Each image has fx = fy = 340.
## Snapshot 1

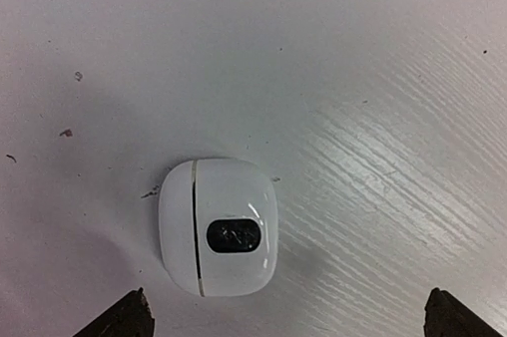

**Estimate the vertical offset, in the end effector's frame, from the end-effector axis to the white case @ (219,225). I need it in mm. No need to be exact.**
11 mm up

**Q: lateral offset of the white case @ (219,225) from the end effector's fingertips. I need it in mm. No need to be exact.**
25 mm left

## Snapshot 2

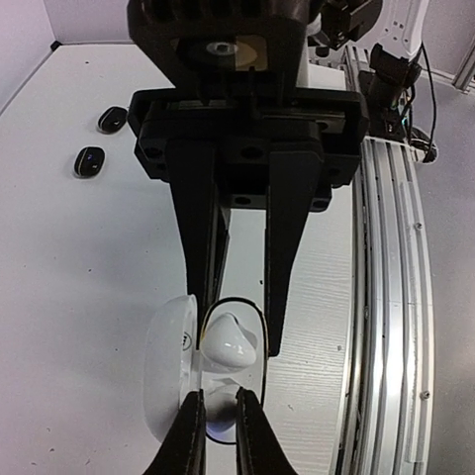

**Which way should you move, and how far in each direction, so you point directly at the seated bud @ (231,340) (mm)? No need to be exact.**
3 mm right, 11 mm up

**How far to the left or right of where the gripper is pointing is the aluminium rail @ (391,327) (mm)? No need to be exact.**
215 mm right

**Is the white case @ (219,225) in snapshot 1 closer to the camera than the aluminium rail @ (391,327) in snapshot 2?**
Yes

